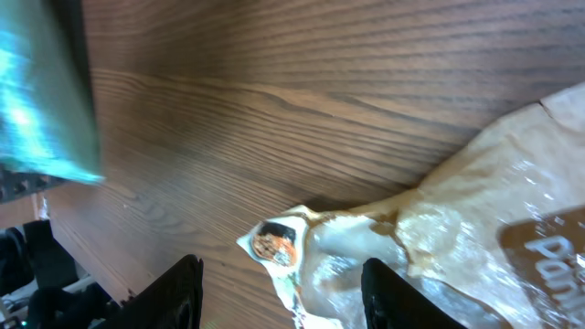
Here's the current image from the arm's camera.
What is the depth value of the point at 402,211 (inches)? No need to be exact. I'd estimate 6 in.
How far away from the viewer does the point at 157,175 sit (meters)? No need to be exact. Close to 0.36 m.
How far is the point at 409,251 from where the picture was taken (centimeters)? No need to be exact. Close to 16 cm.
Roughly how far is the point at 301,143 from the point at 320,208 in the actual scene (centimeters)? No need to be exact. I'd say 5 cm.
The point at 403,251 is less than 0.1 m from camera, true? No
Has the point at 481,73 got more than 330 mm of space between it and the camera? No
